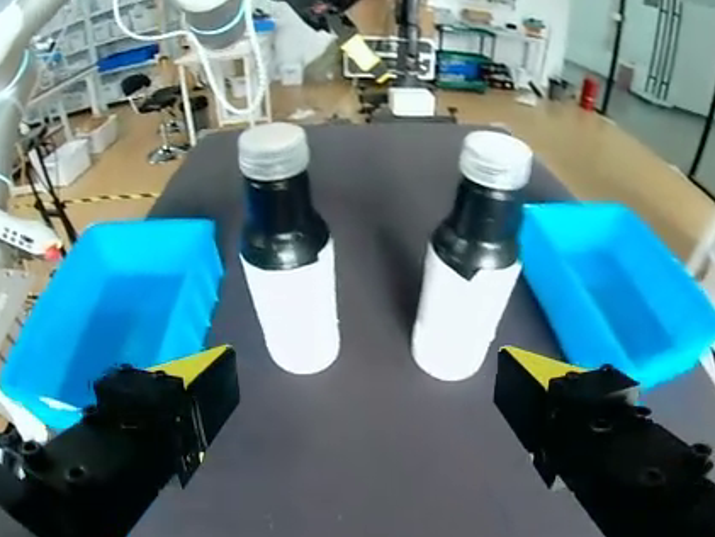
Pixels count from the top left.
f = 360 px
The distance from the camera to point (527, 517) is 0.194 m.
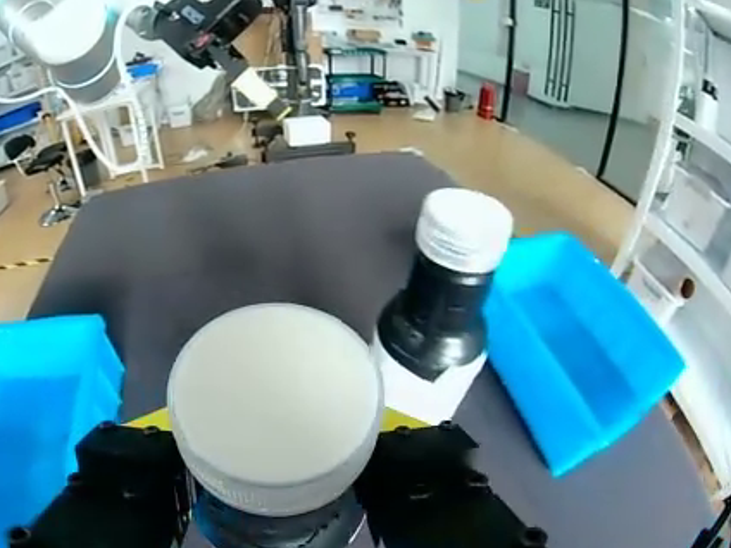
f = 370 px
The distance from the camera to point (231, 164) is 2.527 m.
